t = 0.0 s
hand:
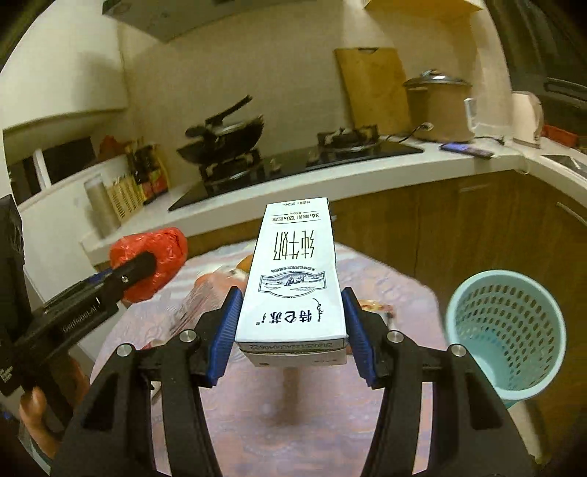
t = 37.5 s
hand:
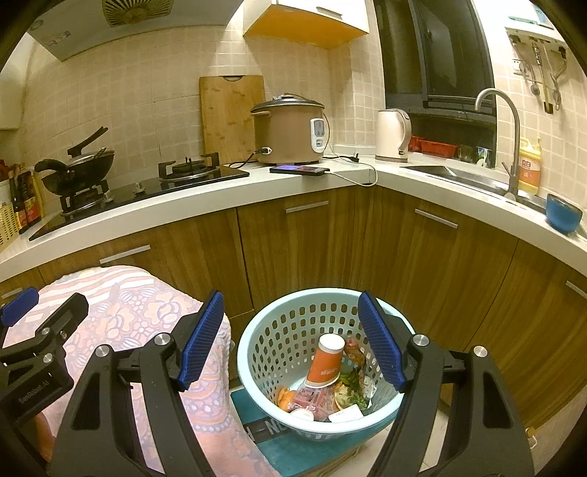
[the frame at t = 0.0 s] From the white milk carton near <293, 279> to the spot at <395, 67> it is 112.2 cm.
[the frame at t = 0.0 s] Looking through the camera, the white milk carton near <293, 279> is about 11.7 cm away.
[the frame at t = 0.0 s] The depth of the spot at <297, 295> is 10.9 cm.
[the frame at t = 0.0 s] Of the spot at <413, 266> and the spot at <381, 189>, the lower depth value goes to the spot at <381, 189>.
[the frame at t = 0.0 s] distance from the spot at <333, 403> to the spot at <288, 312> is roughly 16.9 cm
